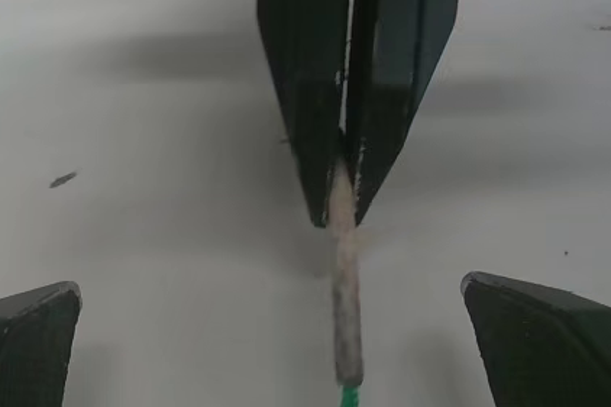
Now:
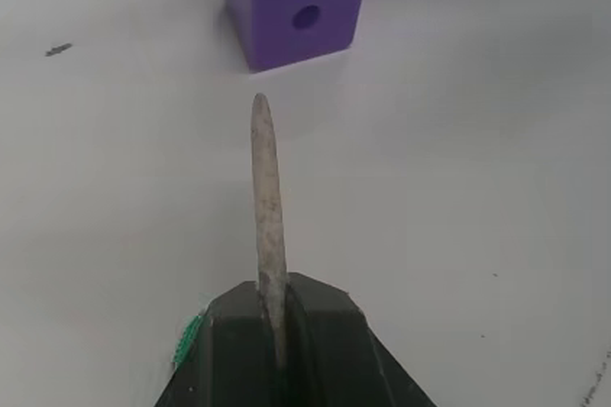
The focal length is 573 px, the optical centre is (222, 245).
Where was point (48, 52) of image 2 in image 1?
[52, 184]
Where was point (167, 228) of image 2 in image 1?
[182, 378]
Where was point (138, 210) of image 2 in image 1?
[150, 358]
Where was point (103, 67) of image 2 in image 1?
[107, 196]
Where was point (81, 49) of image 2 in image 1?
[84, 178]
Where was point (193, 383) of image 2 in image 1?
on the gripper
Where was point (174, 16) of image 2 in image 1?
[178, 136]
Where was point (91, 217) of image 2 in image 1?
[101, 369]
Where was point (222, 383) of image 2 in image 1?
on the gripper
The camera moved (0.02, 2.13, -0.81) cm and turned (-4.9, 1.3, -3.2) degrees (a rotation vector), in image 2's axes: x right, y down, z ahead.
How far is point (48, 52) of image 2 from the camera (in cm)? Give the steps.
Match in image 1: (52, 184)
Lens distortion: small
Without the rotation = (52, 184) rotated by (4.9, -1.3, 3.2) degrees = (40, 123)
Parallax in y = 123 - 52 = 71 px
Pixels from centre = 123 - 245 = -122 px
Depth = (focal length * move down - pixels from centre * move ahead) / parallax = (573 * 2.13 - (-122) * (-0.81)) / 71 = (1220.49 - 98.82) / 71 = 1121.67 / 71 = 15.8 cm
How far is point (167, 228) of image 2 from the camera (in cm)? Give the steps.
Match in image 1: (182, 378)
Lens distortion: small
Without the rotation = (182, 378) rotated by (4.9, -1.3, 3.2) degrees = (164, 325)
Parallax in y = 325 - 228 = 97 px
Pixels from centre = 325 - 245 = 80 px
Depth = (focal length * move down - pixels from centre * move ahead) / parallax = (573 * 2.13 - 80 * (-0.81)) / 97 = (1220.49 - (-64.8)) / 97 = 1285.29 / 97 = 13.3 cm
